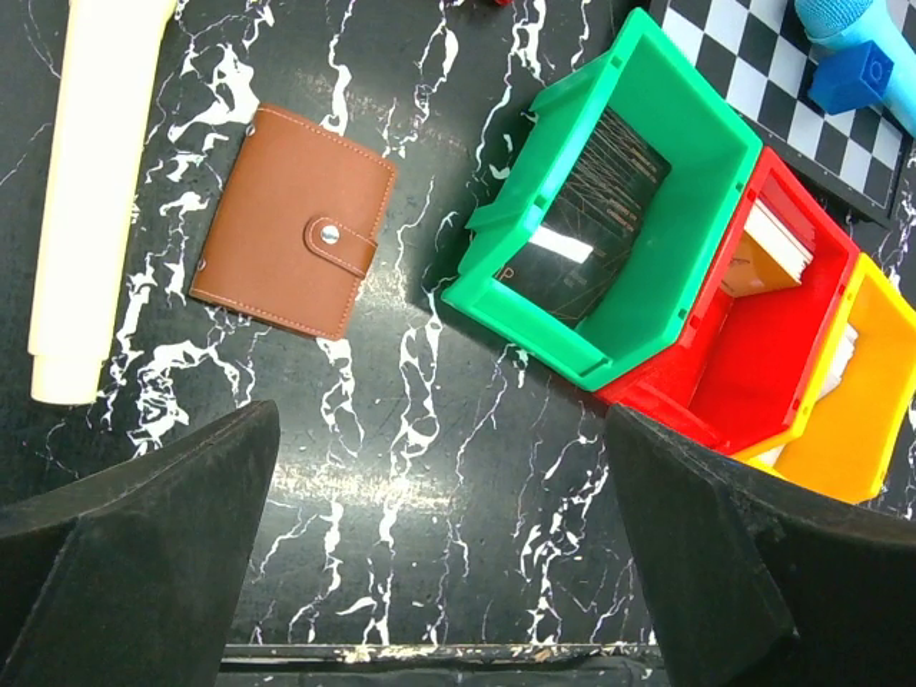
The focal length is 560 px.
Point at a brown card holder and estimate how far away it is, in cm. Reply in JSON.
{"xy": [288, 256], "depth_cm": 28.8}
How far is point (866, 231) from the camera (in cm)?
51.8
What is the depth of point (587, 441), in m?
0.40
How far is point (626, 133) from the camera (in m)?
0.37
